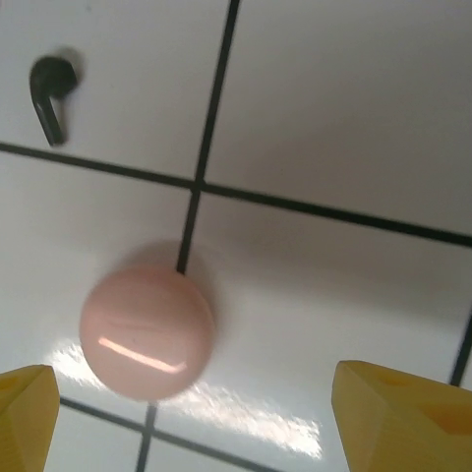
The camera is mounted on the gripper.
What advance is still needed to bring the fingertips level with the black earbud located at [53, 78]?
Roughly 0.089 meters.
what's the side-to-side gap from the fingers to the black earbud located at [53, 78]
Left by 0.052 meters.
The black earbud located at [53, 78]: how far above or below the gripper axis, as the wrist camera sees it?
Up by 0.062 meters.
